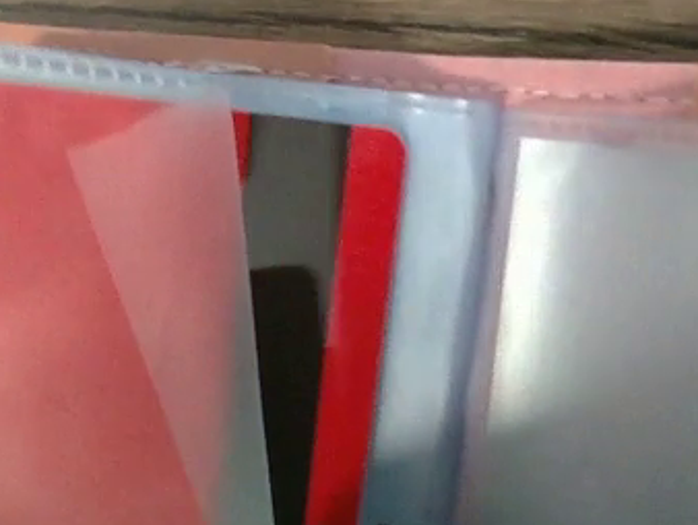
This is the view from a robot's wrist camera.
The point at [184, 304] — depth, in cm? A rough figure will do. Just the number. 9
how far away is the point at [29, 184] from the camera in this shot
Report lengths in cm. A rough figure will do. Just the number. 9
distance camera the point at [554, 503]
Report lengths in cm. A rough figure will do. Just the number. 8
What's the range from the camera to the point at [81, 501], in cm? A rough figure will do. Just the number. 9
